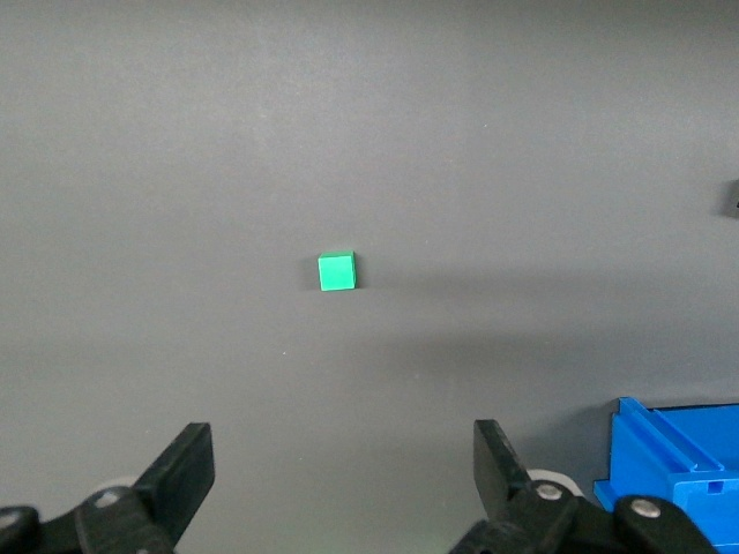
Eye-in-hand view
the surface at column 644, row 62 z distance from camera (cm):
45
depth to the surface at column 547, row 50 (cm):
45
viewer distance to the surface at column 502, row 139 (cm):
47
Euclidean distance the surface at column 573, row 322 to the surface at column 252, row 305 (cm):
37
